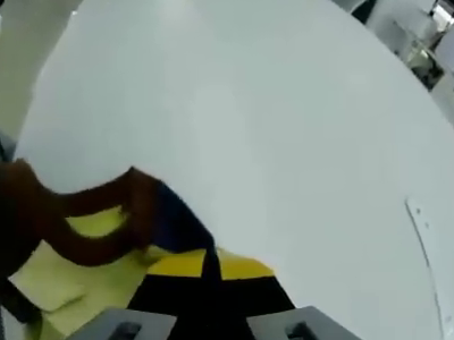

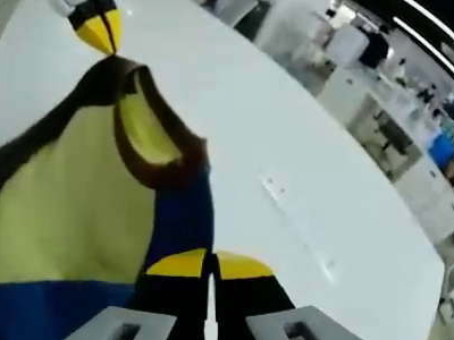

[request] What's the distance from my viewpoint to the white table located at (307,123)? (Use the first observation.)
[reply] Somewhere near 36.6 cm.
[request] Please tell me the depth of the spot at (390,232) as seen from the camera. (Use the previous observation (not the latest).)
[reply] It's 29.0 cm away.
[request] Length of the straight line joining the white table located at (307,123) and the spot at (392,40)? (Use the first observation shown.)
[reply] It comes to 278.1 cm.
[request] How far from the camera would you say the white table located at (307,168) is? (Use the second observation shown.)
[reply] 62.4 cm, roughly.
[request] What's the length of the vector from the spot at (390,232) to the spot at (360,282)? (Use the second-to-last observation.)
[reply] ~10.2 cm
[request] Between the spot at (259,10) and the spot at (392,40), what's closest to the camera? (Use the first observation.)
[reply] The closer one is the spot at (259,10).
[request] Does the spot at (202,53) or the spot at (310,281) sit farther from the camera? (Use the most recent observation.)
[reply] The spot at (202,53) is farther.
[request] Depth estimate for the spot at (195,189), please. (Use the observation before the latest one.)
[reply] Around 26.3 cm.
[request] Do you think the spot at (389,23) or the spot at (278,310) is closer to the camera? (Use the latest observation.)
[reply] It's the spot at (278,310).
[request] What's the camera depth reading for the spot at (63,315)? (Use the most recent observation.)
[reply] It's roughly 20.3 cm from the lens.
